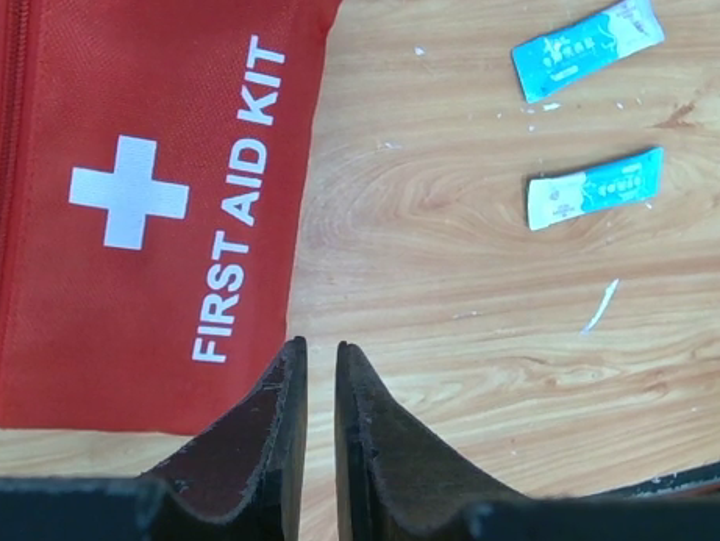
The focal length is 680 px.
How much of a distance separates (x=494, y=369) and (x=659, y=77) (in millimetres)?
160

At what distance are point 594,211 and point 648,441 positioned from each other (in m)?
0.144

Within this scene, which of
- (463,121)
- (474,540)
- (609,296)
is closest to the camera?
(474,540)

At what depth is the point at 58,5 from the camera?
0.640ft

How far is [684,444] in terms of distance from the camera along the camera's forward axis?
39.6 cm

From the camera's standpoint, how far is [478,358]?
0.329m

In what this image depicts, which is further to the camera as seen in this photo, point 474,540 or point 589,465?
point 589,465

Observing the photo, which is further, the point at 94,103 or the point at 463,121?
the point at 463,121

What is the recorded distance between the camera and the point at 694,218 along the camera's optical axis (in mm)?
356

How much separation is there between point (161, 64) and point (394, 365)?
169 mm

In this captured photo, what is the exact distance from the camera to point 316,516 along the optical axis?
0.318 meters

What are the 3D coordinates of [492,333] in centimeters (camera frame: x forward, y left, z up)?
(32.9, -6.4, -3.1)

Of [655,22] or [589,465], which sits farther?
[589,465]

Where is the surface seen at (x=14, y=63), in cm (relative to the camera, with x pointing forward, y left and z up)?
(19.6, 10.3, 6.2)

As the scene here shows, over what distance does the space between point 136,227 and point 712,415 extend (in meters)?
0.345

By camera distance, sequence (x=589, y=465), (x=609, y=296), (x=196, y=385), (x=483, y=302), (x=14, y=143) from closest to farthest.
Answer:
(x=14, y=143) < (x=196, y=385) < (x=483, y=302) < (x=609, y=296) < (x=589, y=465)

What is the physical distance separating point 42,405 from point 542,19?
256mm

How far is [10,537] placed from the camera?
0.031 meters

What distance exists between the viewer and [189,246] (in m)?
0.226

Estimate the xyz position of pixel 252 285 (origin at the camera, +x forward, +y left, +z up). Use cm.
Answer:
(24.1, 3.9, -0.5)

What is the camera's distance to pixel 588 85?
314mm

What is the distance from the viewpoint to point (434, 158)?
0.295 m

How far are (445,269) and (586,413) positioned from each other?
0.123m
